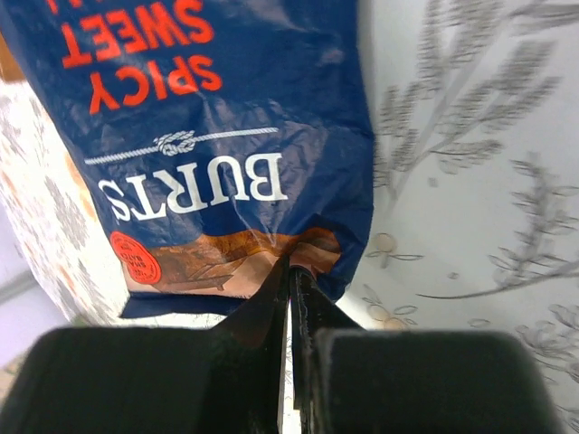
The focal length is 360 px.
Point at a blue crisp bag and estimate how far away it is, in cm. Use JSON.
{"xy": [212, 121], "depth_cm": 11.6}
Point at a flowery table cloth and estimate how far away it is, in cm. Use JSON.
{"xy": [473, 89], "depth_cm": 9.0}
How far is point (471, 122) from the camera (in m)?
0.094
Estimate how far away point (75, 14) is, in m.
0.110
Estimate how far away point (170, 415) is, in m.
0.029
